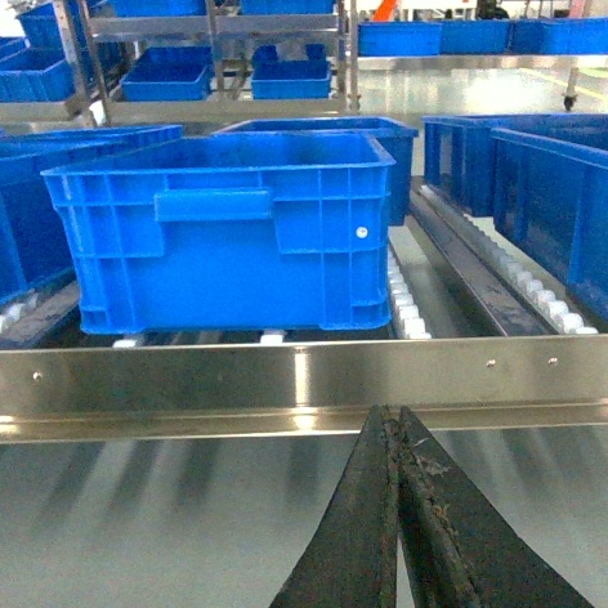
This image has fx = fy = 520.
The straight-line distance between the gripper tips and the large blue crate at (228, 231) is thirty-nine centimetres.
